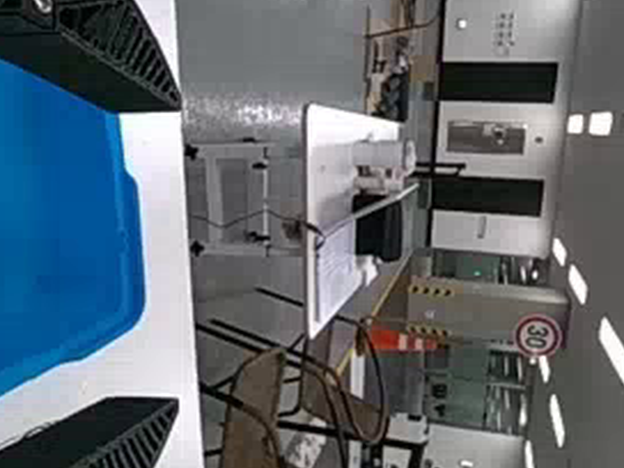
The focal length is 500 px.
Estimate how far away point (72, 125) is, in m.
0.369
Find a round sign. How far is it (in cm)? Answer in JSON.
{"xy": [540, 336], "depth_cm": 500.1}
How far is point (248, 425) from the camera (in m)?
1.671
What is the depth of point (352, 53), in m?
4.149
